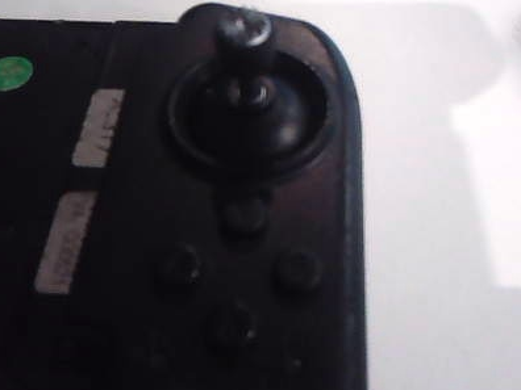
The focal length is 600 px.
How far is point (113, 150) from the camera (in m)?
0.105
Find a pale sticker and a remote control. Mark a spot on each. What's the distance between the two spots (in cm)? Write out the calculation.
Pale sticker: pixel (59, 260), depth ≈ 10.2 cm
Remote control: pixel (112, 210), depth ≈ 9.7 cm
Gap across the image ≈ 1.3 cm
Depth gap = 10.2 - 9.7 = 0.5 cm
Total distance = sqrt(gap across the image^2 + depth gap^2) = sqrt(1.3^2 + 0.5^2) = 1.4 cm
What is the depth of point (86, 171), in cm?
11.2
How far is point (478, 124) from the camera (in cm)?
15.1
